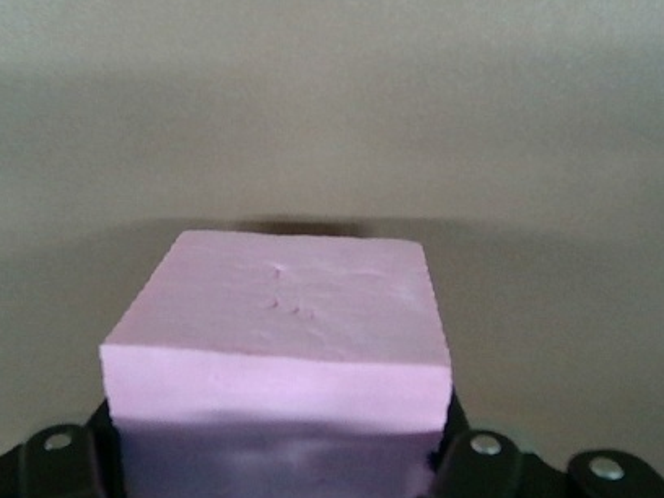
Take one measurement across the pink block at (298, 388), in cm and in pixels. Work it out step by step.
Actual span ≈ 6.5 cm
Endpoints: (106, 388), (449, 388)
Span in pixels = 449 - 106 = 343 px
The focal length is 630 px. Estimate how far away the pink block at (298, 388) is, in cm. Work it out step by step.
Distance = focal length * actual span / span in pixels = 630 * 6.5 / 343 = 11.9 cm
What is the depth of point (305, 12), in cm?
18.0
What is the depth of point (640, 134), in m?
0.192
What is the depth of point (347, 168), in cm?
19.1
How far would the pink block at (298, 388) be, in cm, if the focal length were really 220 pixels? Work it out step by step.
Distance = focal length * actual span / span in pixels = 220 * 6.5 / 343 = 4.2 cm
